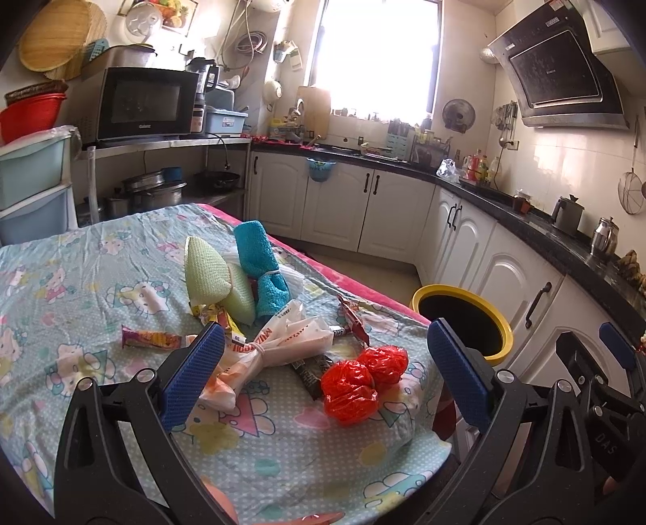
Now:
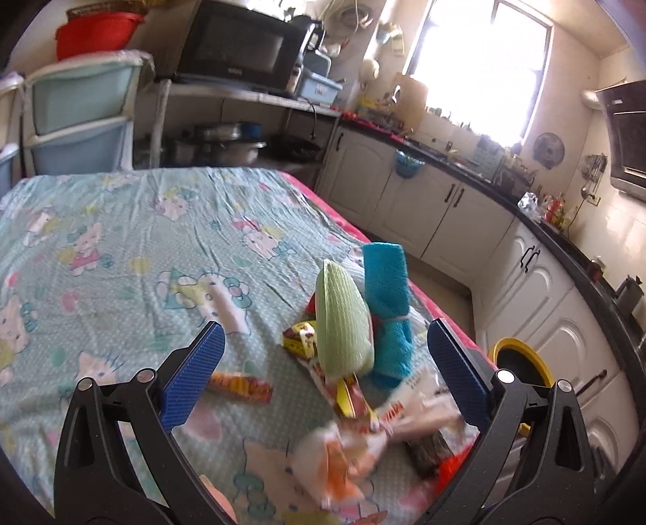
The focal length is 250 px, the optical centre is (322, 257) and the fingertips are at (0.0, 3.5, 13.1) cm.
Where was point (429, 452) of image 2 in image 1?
[315, 372]
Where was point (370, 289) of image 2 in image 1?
[242, 258]
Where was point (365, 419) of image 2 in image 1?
[230, 337]
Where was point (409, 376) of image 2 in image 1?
[278, 311]
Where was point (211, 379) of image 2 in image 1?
[139, 335]
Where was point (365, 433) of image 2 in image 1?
[238, 351]
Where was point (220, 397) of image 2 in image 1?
[148, 350]
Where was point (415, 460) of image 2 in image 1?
[304, 382]
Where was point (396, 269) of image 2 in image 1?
[255, 237]
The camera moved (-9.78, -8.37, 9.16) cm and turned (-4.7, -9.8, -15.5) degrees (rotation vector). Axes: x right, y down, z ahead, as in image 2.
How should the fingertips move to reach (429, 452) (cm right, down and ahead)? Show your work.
In image 1: (315, 372)
Lens distortion: too large to triangulate
Depth by eye ~ 16.6 cm
Right of the camera ~ 10.2 cm
Down from the camera ~ 18.6 cm
Offset = (right, down, depth) - fingertips = (10.2, 18.6, 16.6) - (0.0, 3.5, 13.1) = (10.2, 15.1, 3.5) cm
Between the fingers? no
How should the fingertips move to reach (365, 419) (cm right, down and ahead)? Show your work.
In image 1: (230, 337)
Lens distortion: too large to triangulate
Depth by eye ~ 15.1 cm
Right of the camera ~ 3.1 cm
Down from the camera ~ 11.8 cm
Offset = (right, down, depth) - fingertips = (3.1, 11.8, 15.1) - (0.0, 3.5, 13.1) = (3.1, 8.3, 2.0) cm
Between the fingers? no
